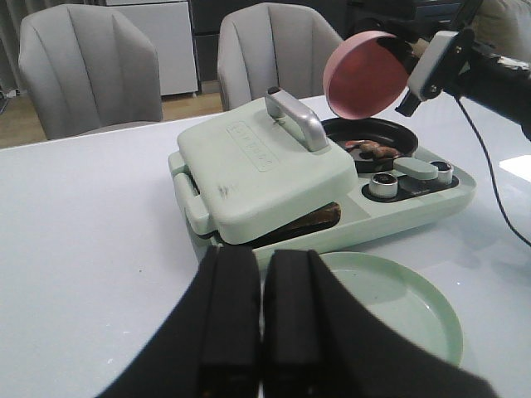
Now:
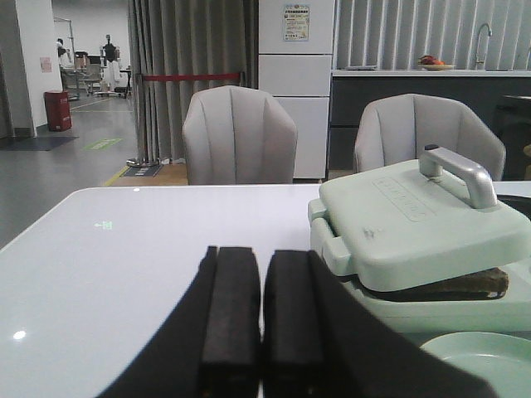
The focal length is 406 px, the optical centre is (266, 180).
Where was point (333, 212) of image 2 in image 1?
[192, 168]
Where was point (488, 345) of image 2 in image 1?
[330, 263]
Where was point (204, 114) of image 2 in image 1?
[42, 42]
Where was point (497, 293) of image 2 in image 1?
[333, 221]
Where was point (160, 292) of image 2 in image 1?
[25, 281]
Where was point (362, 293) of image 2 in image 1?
[224, 246]
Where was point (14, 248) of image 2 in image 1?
out of view
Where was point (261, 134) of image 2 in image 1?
[116, 59]
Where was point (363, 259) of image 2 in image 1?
[220, 218]
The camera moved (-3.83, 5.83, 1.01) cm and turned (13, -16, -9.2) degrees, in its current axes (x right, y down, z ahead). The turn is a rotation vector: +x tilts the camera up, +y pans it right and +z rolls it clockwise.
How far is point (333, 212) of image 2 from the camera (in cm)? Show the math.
Same point in image 1: (192, 168)
Lens distortion: small
With the camera's turn undone = (192, 168) rotated by (-13, 16, 9.2) degrees = (301, 258)
Parallax in y = 258 - 212 = 46 px
Pixels from centre = 258 - 180 = 78 px
Depth = (focal length * move down - pixels from centre * move ahead) / parallax = (406 * 5.83 - 78 * 1.01) / 46 = (2366.98 - 78.78) / 46 = 2288.2 / 46 = 49.7 cm
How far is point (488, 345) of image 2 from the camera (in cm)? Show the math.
Same point in image 1: (330, 263)
Lens distortion: small
With the camera's turn undone = (330, 263) rotated by (-13, 16, 9.2) degrees = (441, 400)
Parallax in y = 400 - 345 = 55 px
Pixels from centre = 400 - 180 = 220 px
Depth = (focal length * move down - pixels from centre * move ahead) / parallax = (406 * 5.83 - 220 * 1.01) / 55 = (2366.98 - 222.2) / 55 = 2144.78 / 55 = 39.0 cm
